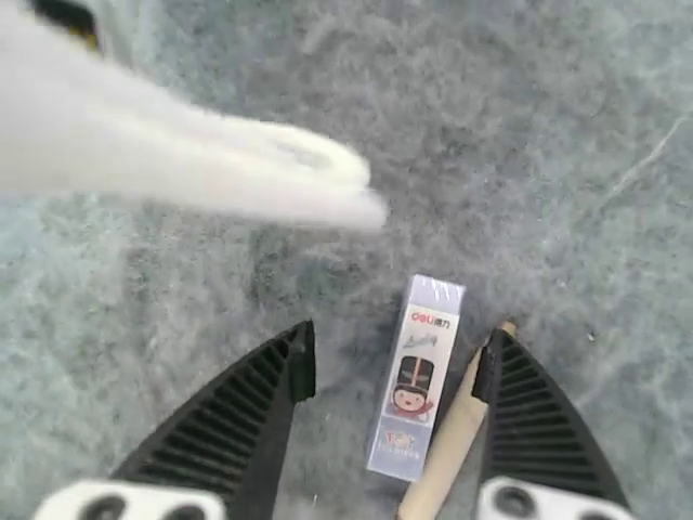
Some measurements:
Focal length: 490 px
Q1. The length of the small boxed eraser near (429, 319) is what in cm?
A1. around 6.0 cm

Q2. Give me the width of the small boxed eraser near (429, 319), please. [cm]
A2. around 1.6 cm

